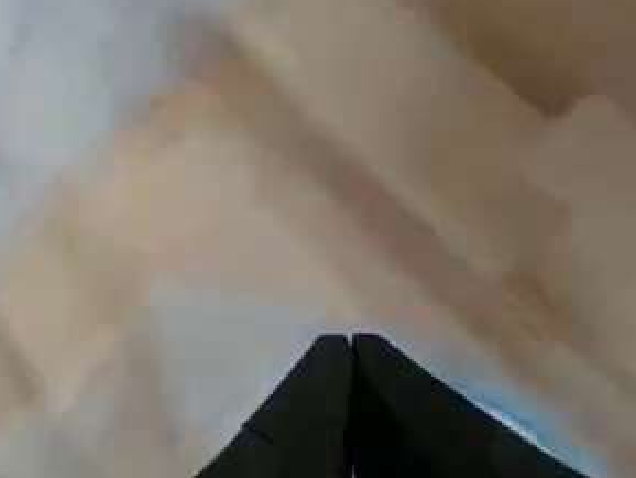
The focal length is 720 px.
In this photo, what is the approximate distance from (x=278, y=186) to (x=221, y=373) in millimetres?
88

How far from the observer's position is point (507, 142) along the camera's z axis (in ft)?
1.02

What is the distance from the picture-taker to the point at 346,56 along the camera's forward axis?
340mm

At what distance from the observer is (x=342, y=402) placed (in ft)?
0.26

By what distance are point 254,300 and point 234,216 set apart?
41 millimetres

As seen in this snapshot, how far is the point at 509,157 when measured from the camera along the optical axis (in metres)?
0.31

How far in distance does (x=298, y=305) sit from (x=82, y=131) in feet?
0.49

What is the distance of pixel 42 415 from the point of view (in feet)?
1.05

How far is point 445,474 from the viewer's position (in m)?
0.07

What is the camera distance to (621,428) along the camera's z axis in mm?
267

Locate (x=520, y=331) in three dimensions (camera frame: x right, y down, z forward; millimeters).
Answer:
(80, 37, 285)

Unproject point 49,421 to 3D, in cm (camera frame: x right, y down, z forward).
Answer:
(-12.3, 8.3, 31.9)

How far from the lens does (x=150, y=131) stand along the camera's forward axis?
35.4 cm

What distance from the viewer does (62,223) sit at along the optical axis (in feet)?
1.14

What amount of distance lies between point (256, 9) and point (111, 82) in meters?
0.08

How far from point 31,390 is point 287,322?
0.413ft

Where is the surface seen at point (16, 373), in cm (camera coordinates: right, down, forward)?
(-14.3, 6.4, 33.0)

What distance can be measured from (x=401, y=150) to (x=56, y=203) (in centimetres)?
17.3

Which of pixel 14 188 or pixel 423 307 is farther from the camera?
pixel 14 188

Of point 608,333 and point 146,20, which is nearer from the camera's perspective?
point 608,333
